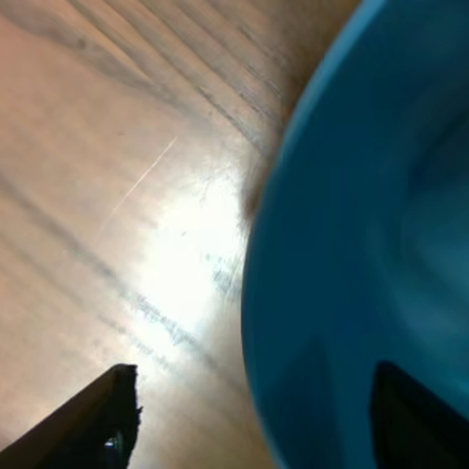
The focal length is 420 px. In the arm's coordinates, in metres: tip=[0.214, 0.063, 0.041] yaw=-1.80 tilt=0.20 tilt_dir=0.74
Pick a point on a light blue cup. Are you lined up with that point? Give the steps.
Light blue cup: pixel (454, 253)
Spot straight below the gripper: (266, 282)
Offset right in the image ≈ 0.058 m
Offset up in the image ≈ 0.016 m
Image right, in the arm's axes = (cos(yaw), sin(yaw)) = (cos(-1.80), sin(-1.80)) = (-0.227, -0.974)
Image up, in the arm's axes = (-sin(yaw), cos(yaw)) = (0.974, -0.227)
Move = offset right × image right + offset up × image up = 0.058 × (-0.227, -0.974) + 0.016 × (0.974, -0.227) = (0.002, -0.060) m
Target = tip + move = (0.214, 0.063) + (0.002, -0.060) = (0.216, 0.003) m
Distance to move = √(0.002² + (-0.060)²) = 0.060 m
Lined up (within 0.02 m)? 0.060 ≥ 0.02, so no
